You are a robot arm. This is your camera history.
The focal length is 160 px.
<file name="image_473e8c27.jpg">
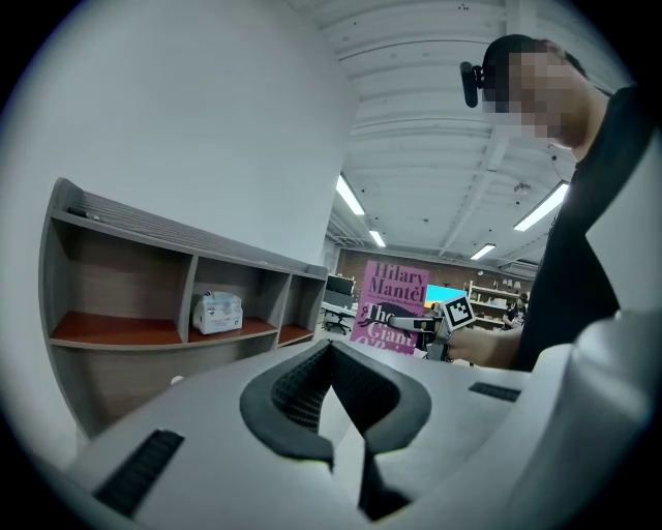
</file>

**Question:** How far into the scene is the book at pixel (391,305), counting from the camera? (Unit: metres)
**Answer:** 0.364 m

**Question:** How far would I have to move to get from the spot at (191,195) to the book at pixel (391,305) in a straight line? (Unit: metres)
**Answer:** 0.594 m

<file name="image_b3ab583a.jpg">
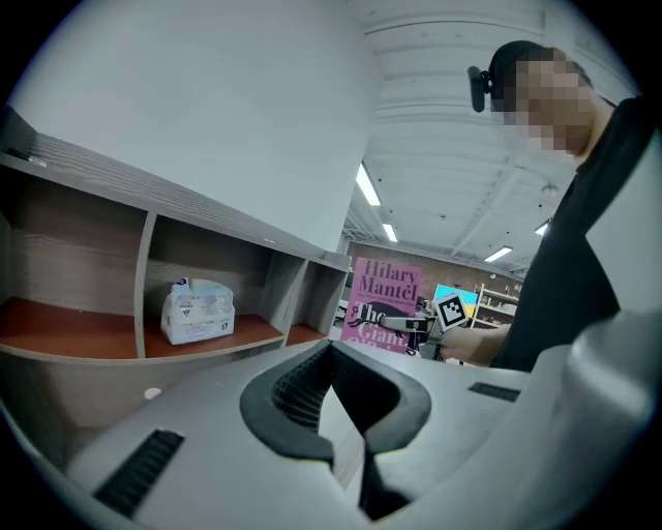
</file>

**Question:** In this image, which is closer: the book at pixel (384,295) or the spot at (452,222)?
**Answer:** the book at pixel (384,295)

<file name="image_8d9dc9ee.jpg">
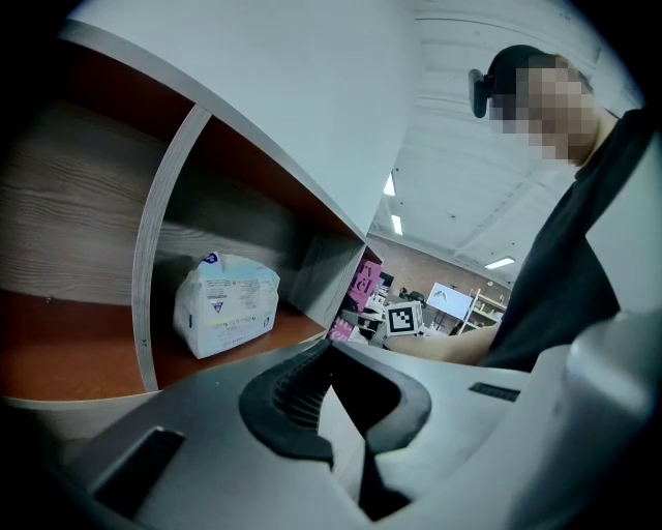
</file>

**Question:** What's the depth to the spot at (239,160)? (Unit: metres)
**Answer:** 0.115 m

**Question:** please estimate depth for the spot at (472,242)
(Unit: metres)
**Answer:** 2.725 m

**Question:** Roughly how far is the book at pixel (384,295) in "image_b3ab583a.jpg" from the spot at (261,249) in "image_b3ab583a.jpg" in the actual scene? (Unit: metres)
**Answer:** 0.344 m

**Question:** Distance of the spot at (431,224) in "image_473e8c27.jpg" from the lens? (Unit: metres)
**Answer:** 2.973 m

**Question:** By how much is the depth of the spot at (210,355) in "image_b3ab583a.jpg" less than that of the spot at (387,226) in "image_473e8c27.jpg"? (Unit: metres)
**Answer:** 3.469 m

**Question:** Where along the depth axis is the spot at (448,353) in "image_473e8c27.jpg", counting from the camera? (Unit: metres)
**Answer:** 0.283 m

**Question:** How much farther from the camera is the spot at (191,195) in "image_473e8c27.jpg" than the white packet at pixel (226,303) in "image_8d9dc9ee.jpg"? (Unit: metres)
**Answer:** 0.155 m

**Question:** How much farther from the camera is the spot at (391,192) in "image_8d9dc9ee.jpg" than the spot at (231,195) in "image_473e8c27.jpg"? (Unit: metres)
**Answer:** 1.684 m

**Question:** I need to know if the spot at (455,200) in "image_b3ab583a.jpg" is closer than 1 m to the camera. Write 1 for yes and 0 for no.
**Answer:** 0

